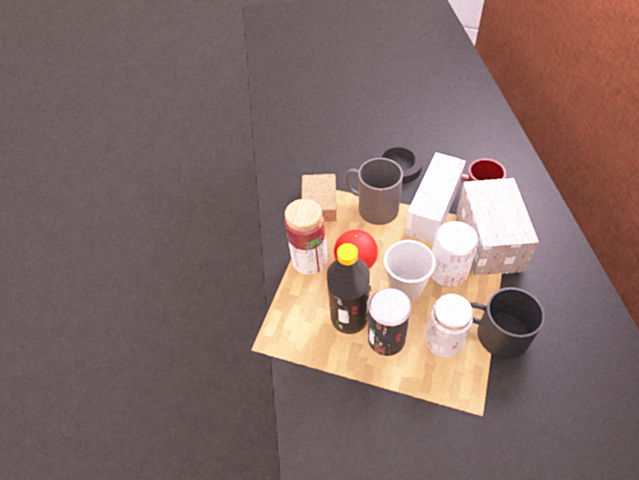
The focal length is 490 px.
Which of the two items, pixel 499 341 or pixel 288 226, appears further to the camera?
pixel 288 226

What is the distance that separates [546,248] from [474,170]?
0.692 ft

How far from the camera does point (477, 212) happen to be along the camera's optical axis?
2.954 ft

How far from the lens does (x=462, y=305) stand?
0.768m

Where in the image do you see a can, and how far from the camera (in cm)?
(388, 321), 75.1 cm

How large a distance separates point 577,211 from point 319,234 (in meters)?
0.807

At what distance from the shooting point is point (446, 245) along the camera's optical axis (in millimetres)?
843

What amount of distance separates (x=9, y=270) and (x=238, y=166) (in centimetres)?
96.6

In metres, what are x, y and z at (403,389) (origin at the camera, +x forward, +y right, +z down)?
(0.810, 0.139, 0.245)

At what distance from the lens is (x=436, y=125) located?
3.921 feet

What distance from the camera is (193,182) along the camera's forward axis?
2138 millimetres

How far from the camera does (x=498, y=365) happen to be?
825 millimetres

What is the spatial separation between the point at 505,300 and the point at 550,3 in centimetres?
89.5

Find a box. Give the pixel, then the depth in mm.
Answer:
(321,193), 1027 mm

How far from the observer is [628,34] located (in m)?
1.009

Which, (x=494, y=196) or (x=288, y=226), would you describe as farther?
(x=494, y=196)

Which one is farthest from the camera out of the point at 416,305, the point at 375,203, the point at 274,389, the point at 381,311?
the point at 375,203

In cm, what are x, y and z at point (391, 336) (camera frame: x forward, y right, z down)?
(78.1, 11.5, 15.3)

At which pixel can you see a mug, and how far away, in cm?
(374, 199), 95.9 cm

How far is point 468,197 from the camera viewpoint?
36.51 inches
